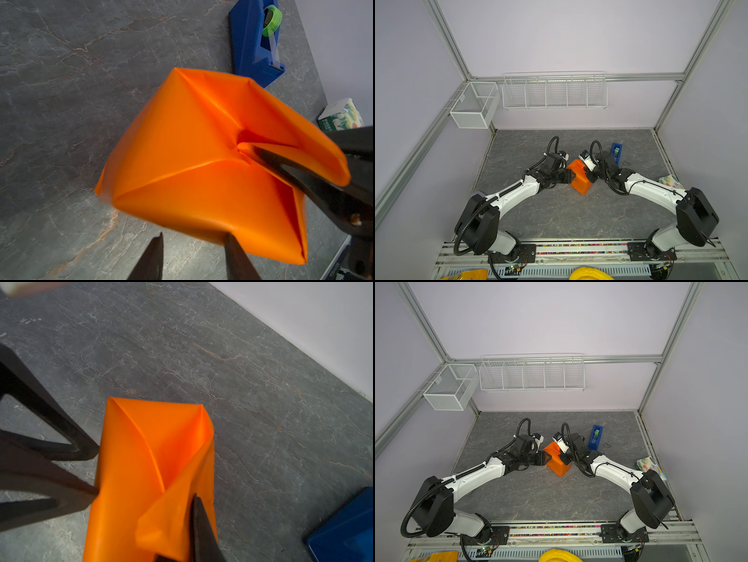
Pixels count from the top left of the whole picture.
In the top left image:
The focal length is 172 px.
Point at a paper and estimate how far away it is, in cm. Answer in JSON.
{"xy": [193, 162], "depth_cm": 8.3}
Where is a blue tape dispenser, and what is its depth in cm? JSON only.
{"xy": [254, 39], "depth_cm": 27.8}
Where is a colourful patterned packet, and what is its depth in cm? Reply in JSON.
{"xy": [340, 118], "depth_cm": 40.2}
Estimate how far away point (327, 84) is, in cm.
49.2
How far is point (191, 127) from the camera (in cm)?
9.0
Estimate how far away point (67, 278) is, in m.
0.16
